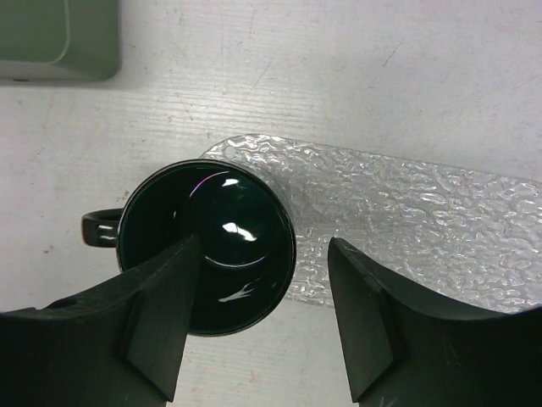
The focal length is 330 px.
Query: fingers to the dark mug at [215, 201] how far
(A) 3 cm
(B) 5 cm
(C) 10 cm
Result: (C)
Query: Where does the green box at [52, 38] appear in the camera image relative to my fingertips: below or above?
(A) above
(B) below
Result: (A)
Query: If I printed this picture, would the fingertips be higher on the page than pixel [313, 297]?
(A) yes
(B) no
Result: (A)
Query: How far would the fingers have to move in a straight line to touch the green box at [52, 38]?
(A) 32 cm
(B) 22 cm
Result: (B)
